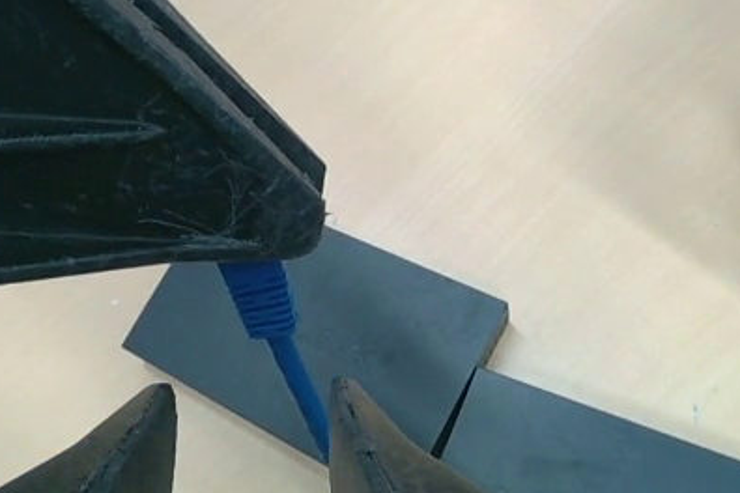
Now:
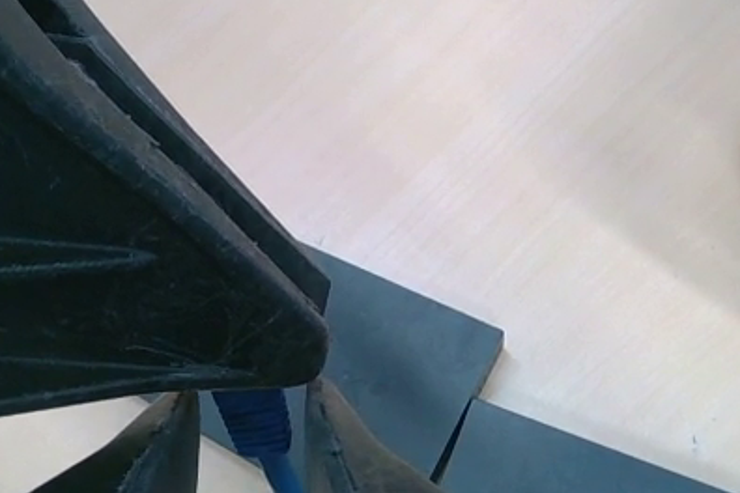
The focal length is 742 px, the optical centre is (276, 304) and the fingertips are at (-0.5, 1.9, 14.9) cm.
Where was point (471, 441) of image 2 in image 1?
[476, 408]
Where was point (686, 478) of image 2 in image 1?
[691, 445]
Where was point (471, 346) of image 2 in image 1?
[477, 318]
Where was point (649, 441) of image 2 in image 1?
[651, 409]
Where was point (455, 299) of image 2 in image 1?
[462, 274]
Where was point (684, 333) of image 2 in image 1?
[687, 306]
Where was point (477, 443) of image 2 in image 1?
[481, 410]
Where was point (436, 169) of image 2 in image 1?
[447, 149]
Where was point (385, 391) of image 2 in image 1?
[394, 362]
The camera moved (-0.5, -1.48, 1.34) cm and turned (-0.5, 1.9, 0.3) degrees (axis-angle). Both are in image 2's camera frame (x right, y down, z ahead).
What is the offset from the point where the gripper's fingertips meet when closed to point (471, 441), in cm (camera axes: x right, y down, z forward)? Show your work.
In image 1: (476, 408)
Lens distortion: small
Corrected for the turn = (476, 408) rotated by (0.5, -1.9, -0.3) degrees = (450, 400)
Disparity in y = 400 - 441 = -41 px
Pixels from centre = 400 - 304 = 96 px
Depth = (focal length * move down - pixels from centre * move ahead) / disparity = (742 * (-1.48) - 96 * 1.34) / (-41) = (-1098.16 - 128.64) / (-41) = -1226.8 / (-41) = 29.9 cm
Right of the camera = (x - centre x) * depth / focal length = (471 - 276) * 29.9 / 742 = 7.9 cm
Down from the camera = (y - centre y) * depth / focal length = (441 - 304) * 29.9 / 742 = 5.5 cm
Offset = (right, down, depth) - fingertips = (7.9, 5.5, 29.9) - (-0.5, 1.9, 14.9) = (8.4, 3.6, 15.0) cm
Would the fingertips close on that exact spot? no
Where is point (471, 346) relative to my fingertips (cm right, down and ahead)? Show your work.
In image 1: (477, 318)
Lens distortion: small
Corrected for the turn = (477, 318) rotated by (0.5, -1.9, -0.3) degrees = (451, 310)
Disparity in y = 310 - 346 = -36 px
Pixels from centre = 310 - 304 = 6 px
Depth = (focal length * move down - pixels from centre * move ahead) / disparity = (742 * (-1.48) - 6 * 1.34) / (-36) = (-1098.16 - 8.04) / (-36) = -1106.2 / (-36) = 30.7 cm
Right of the camera = (x - centre x) * depth / focal length = (471 - 276) * 30.7 / 742 = 8.1 cm
Down from the camera = (y - centre y) * depth / focal length = (346 - 304) * 30.7 / 742 = 1.7 cm
Offset = (right, down, depth) - fingertips = (8.1, 1.7, 30.7) - (-0.5, 1.9, 14.9) = (8.6, -0.2, 15.8) cm
Would the fingertips close on that exact spot? no
